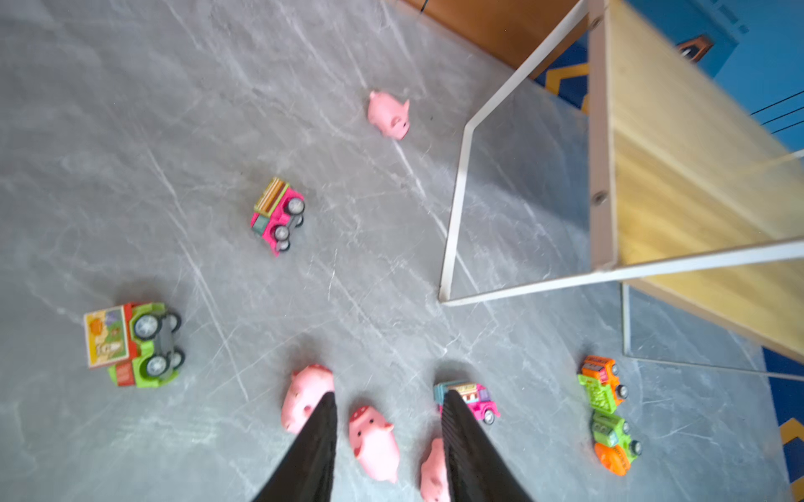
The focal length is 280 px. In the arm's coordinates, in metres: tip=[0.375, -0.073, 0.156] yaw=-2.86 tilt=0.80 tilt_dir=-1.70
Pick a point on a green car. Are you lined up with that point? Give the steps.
Green car: at (138, 339)
Where the gripper would land if it went straight down: (324, 364)
Offset right in the picture ~ -0.109 m
Offset up in the picture ~ 0.018 m
Picture right, in the arm's axes = (cos(yaw), sin(yaw)) = (cos(-2.86), sin(-2.86)) = (-0.961, -0.278)
Picture up, in the arm's axes = (-sin(yaw), cos(yaw)) = (0.278, -0.961)
Move = offset right * picture right + offset up * picture up = -0.109 * (-0.961, -0.278) + 0.018 * (0.278, -0.961) = (0.110, 0.013) m
Goal = tip + move = (0.375, -0.073) + (0.110, 0.013) = (0.485, -0.060) m
Length of the move = sqrt(0.110**2 + 0.013**2) = 0.111 m
Lined up (within 0.02 m)? 0.111 >= 0.02, so no
